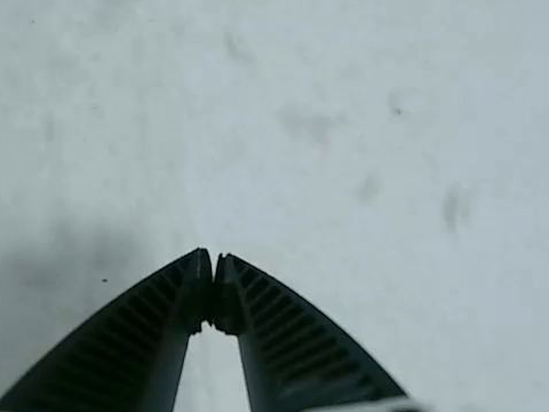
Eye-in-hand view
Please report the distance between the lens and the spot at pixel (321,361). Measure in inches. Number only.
3.6

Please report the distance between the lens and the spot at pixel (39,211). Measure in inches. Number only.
4.8

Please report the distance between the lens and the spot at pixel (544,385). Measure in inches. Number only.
6.9

